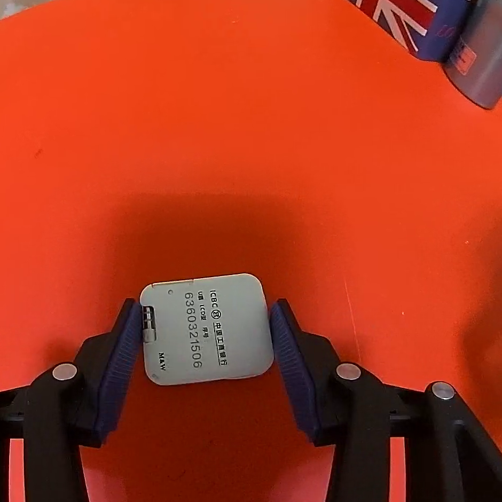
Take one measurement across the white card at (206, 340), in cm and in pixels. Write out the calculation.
Actual size ≈ 3.8 cm
Endpoints: (200, 278), (211, 380)
Size in the image = sqrt((211 - 200)^2 + (380 - 278)^2) = 103 px
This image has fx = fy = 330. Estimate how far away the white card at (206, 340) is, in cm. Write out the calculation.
Distance from the camera = focal length * actual size / size in the image = 330 * 3.8 / 103 = 12.2 cm
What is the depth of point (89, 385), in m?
0.073
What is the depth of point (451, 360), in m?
0.116
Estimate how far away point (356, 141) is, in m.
0.173
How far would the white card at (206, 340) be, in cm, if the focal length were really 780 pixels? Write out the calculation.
Distance from the camera = focal length * actual size / size in the image = 780 * 3.8 / 103 = 28.8 cm
